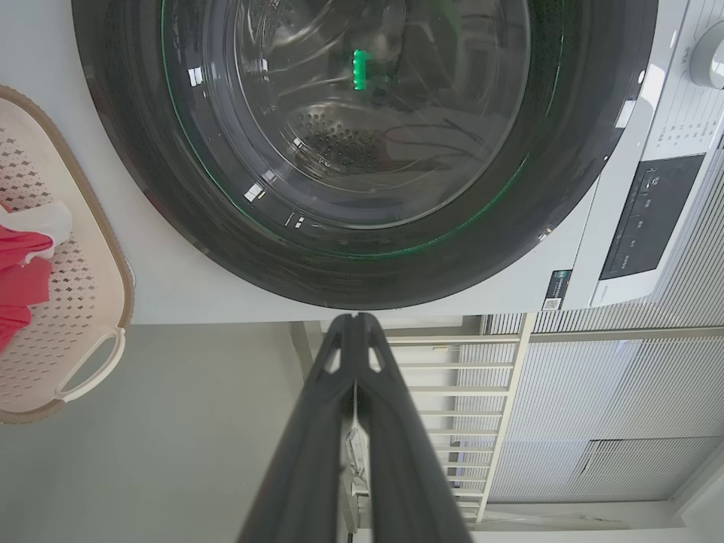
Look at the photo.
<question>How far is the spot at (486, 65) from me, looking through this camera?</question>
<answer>~37.8 cm</answer>
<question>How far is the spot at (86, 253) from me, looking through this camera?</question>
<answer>~46.6 cm</answer>
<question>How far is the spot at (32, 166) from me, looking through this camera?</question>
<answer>~38.9 cm</answer>
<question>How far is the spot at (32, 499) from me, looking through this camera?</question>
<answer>~47.6 cm</answer>
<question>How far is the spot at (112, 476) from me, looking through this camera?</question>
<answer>~64.0 cm</answer>
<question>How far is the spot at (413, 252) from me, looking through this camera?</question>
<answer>~45.6 cm</answer>
